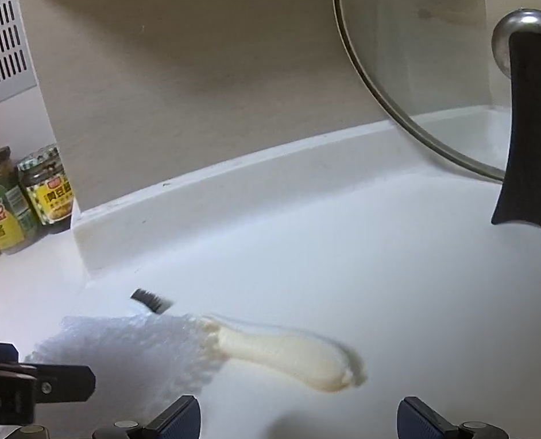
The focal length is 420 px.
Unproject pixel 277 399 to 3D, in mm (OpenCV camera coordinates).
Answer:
(3, 90, 203)

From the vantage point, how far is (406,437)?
4.39 inches

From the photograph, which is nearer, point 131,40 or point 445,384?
point 445,384

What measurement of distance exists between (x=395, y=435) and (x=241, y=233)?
23.9 centimetres

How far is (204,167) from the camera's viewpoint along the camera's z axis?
37.4cm

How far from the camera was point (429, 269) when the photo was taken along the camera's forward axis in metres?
0.280

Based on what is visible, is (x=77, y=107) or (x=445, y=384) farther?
(x=77, y=107)

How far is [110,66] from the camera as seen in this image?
315mm

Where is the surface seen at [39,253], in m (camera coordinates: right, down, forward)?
(-0.268, 0.028, 0.449)

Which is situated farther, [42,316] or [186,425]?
[42,316]

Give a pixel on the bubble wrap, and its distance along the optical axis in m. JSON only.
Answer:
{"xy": [139, 358], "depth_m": 0.244}

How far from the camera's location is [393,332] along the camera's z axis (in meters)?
0.232

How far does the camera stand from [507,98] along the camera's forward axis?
442mm

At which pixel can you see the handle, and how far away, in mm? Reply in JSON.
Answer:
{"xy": [294, 355], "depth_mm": 218}

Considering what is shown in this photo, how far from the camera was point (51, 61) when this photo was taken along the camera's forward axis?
295 millimetres

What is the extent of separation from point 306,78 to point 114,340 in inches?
10.77

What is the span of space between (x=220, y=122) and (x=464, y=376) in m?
0.278

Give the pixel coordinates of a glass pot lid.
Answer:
(530, 42)

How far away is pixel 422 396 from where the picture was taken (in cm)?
18.7

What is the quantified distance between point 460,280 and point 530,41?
6.88 inches
